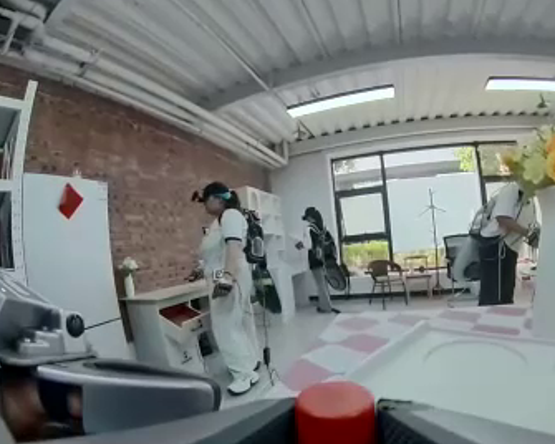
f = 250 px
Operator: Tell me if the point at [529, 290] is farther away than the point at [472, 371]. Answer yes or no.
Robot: yes
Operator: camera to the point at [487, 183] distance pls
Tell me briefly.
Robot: The depth is 348 centimetres.
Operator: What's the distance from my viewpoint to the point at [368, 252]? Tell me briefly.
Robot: About 424 centimetres from the camera.
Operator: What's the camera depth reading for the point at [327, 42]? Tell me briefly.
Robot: The point at [327, 42] sits about 231 centimetres away.
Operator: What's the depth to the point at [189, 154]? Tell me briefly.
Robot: Somewhere near 331 centimetres.
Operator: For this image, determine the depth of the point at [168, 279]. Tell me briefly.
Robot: That's 271 centimetres.
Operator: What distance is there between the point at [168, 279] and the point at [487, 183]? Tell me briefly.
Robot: Close to 509 centimetres.
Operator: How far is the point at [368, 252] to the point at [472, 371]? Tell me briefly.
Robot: I get 439 centimetres.
